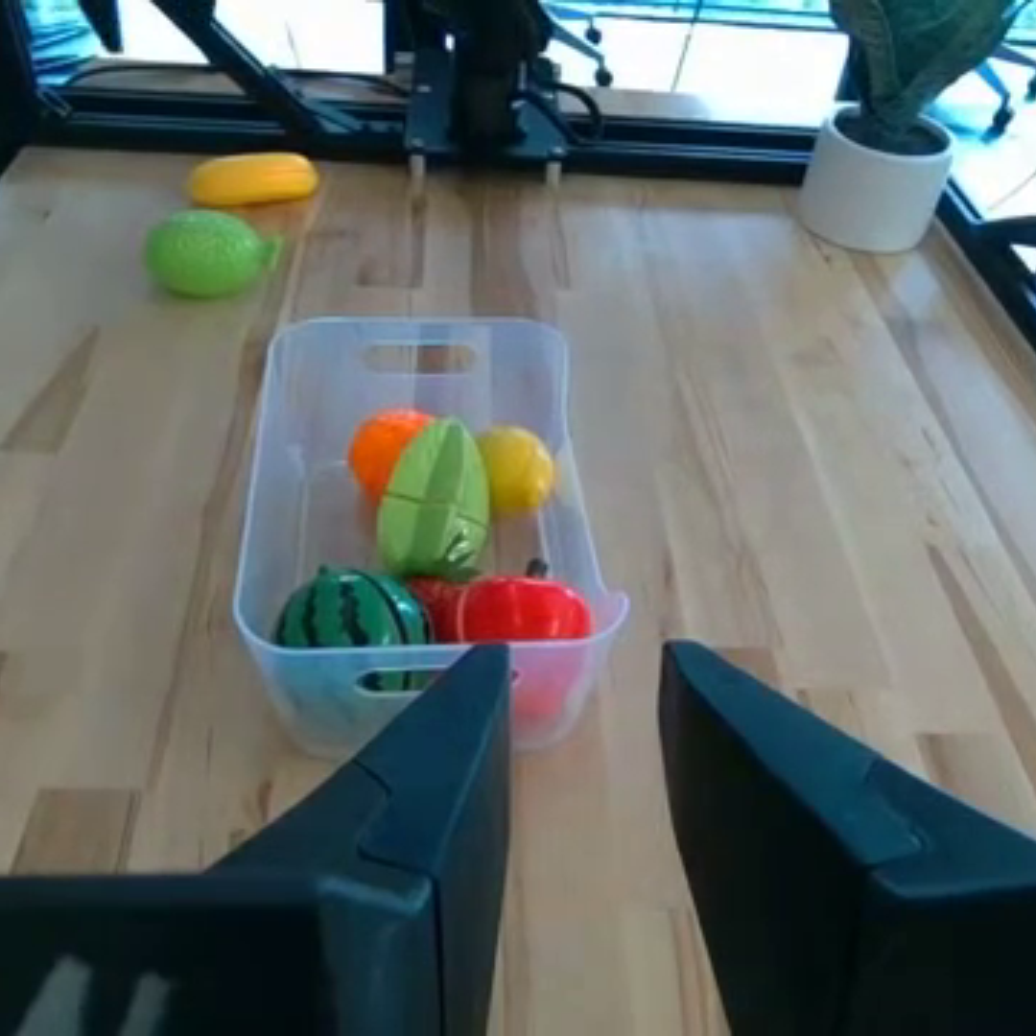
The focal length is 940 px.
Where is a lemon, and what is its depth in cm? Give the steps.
Location: (522, 464)
Opposite edges: (510, 426), (528, 511)
Span in pixels = sqrt((528 - 510)^2 + (511 - 426)^2) = 87 px
Actual span: about 3.9 cm
Distance = focal length * actual span / span in pixels = 940 * 3.9 / 87 = 42.1 cm
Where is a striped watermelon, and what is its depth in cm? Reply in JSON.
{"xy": [355, 608], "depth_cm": 34.1}
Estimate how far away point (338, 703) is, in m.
0.329
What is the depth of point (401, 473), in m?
0.393
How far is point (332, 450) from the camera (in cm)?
47.7
